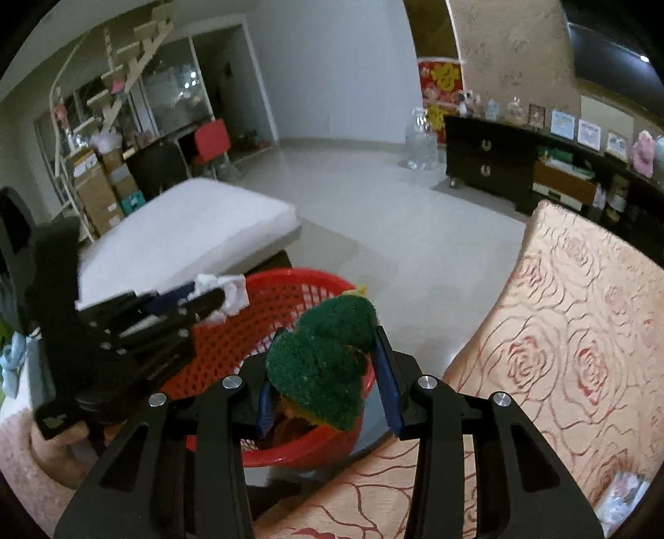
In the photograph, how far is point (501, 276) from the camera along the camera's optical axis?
77.5 centimetres

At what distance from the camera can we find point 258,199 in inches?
21.50

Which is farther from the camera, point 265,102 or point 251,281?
point 265,102

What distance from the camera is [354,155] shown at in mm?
2073

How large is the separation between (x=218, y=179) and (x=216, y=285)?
2662 mm

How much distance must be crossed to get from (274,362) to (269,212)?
1.480 ft

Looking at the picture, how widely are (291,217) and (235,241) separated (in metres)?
0.13

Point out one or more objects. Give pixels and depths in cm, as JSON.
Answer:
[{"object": "basket", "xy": [290, 456], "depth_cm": 12.1}, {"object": "folded scouring sponge", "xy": [319, 373], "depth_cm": 9.0}]

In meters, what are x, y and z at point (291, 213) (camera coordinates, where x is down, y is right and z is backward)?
(-0.123, -0.080, -0.515)

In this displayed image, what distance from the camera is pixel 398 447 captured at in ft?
0.56

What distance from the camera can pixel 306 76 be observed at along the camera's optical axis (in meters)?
2.13

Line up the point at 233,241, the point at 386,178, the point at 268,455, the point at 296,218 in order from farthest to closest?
the point at 386,178 > the point at 296,218 > the point at 233,241 > the point at 268,455

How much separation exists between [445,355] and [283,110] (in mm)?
3295

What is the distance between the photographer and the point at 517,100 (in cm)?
76.0

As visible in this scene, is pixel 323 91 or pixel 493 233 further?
pixel 323 91

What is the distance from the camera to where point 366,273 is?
945 millimetres

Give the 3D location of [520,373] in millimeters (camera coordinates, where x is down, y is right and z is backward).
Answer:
(98, 186, -184)

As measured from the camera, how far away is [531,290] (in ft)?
0.82
